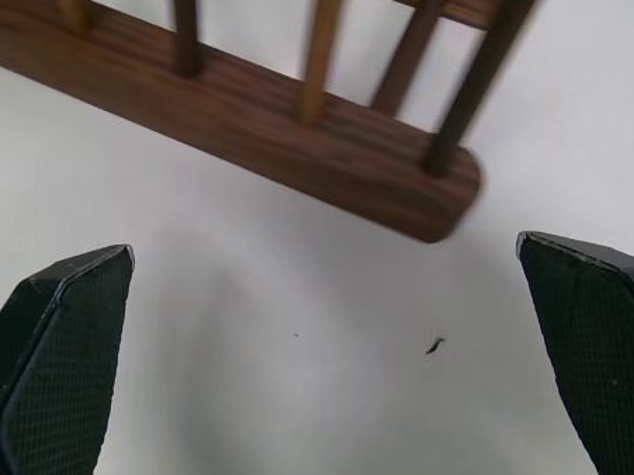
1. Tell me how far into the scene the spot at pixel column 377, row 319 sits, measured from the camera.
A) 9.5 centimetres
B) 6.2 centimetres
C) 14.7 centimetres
C
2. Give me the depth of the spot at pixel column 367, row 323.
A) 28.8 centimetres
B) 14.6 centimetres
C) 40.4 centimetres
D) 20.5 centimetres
B
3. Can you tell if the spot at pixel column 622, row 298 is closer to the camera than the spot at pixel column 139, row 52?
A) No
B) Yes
B
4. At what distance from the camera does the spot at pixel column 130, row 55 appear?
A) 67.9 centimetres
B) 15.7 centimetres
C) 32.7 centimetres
B
